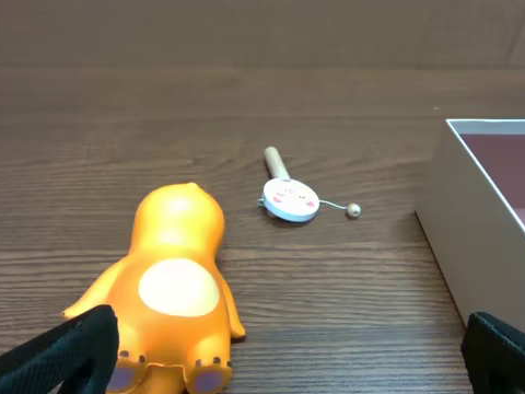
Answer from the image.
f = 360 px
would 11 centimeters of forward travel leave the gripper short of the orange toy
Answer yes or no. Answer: No.
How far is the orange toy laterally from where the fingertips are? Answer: 6 centimeters left.
